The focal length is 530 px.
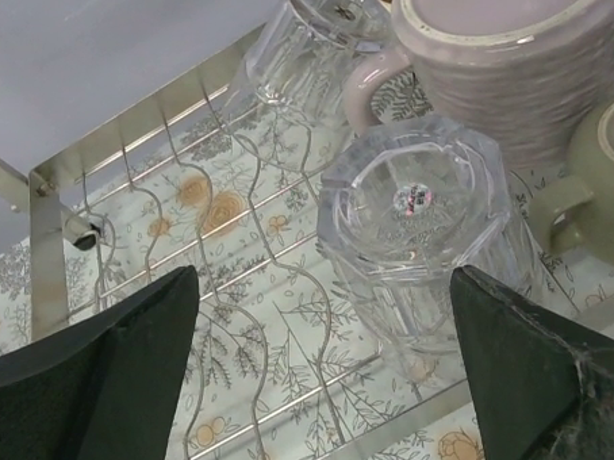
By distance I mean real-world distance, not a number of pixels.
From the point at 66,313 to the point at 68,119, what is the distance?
0.702 feet

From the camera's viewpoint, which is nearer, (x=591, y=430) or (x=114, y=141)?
(x=591, y=430)

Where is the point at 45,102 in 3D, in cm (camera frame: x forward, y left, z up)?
(45.6, 22.4, 11.0)

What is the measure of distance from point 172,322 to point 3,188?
31.3 cm

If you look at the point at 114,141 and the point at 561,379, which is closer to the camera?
the point at 561,379

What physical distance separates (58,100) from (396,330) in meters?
0.39

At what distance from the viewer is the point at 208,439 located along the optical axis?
1.027 ft

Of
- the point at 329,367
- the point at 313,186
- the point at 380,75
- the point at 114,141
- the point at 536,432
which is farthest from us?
the point at 114,141

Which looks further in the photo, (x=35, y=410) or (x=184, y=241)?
(x=184, y=241)

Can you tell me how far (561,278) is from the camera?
0.28 metres

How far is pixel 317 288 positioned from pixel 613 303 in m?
0.18

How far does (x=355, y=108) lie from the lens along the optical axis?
251 mm

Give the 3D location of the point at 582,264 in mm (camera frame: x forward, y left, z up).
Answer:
(275, -146, -18)

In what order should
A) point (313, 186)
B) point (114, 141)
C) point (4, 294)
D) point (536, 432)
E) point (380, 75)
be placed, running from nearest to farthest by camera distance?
1. point (536, 432)
2. point (380, 75)
3. point (313, 186)
4. point (114, 141)
5. point (4, 294)

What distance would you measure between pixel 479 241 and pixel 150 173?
0.35 meters

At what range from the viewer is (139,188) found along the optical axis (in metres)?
0.45

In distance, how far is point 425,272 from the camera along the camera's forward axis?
0.526ft

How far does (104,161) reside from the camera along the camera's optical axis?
0.41m

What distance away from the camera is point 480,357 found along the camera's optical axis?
0.12 metres

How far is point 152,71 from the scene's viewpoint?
0.47 meters

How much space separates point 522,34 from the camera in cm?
19.3

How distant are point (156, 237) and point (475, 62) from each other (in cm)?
28.9

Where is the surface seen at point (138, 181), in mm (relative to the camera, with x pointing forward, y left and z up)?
(458, 144, 41)
